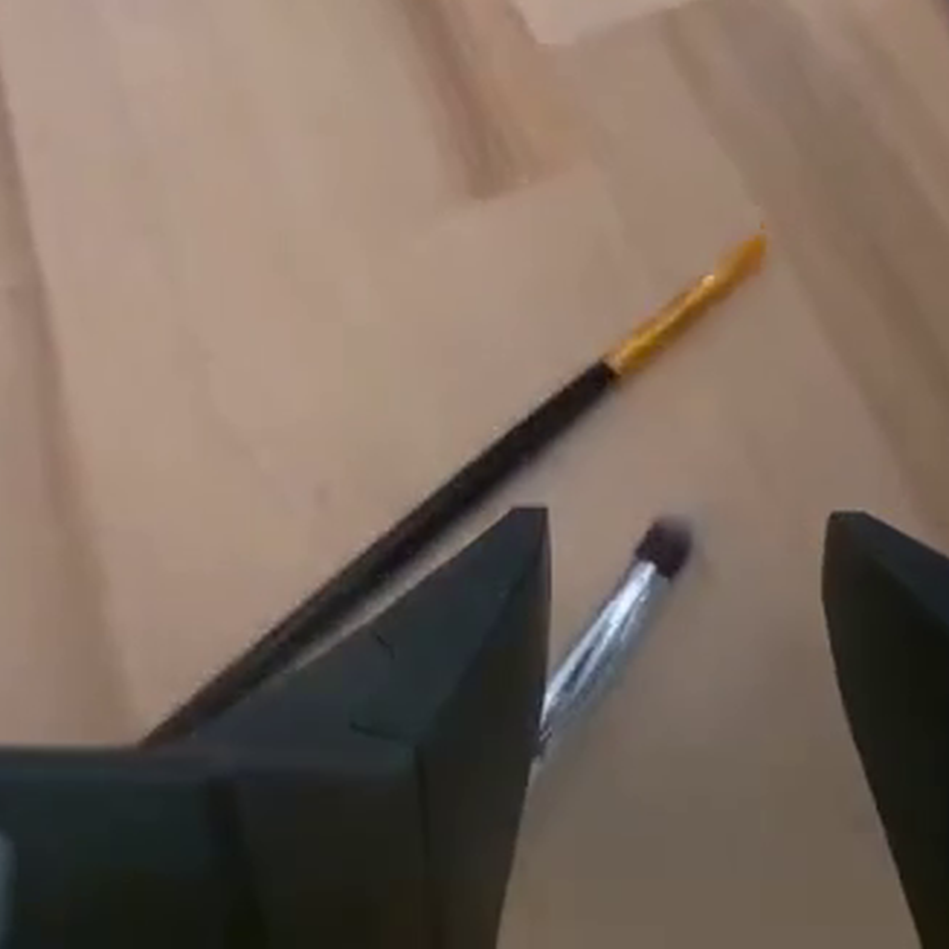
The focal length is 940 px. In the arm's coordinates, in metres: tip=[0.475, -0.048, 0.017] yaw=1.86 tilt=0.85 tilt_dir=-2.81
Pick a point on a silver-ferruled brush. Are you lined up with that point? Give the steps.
Silver-ferruled brush: pixel (599, 639)
Spot straight below the gripper: (698, 641)
Error right in the image ≈ -0.014 m
Error up in the image ≈ 0.000 m
Image right, in the arm's axes = (cos(yaw), sin(yaw)) = (cos(1.86), sin(1.86)) = (-0.285, 0.958)
Image up, in the arm's axes = (-sin(yaw), cos(yaw)) = (-0.958, -0.285)
Move = error right * image right + error up * image up = -0.014 * (-0.285, 0.958) + 0.000 * (-0.958, -0.285) = (0.004, -0.013) m
New position = tip + move = (0.475, -0.048) + (0.004, -0.013) = (0.479, -0.061) m
Length of the move = sqrt(0.004^2 + (-0.013)^2) = 0.014 m
Lined up (within 0.02 m)? 0.014 < 0.02, so yes
